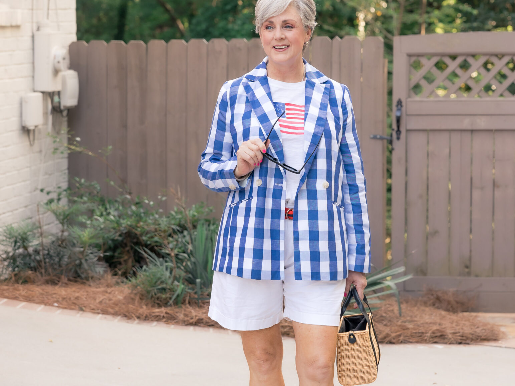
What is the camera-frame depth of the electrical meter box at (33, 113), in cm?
657.8
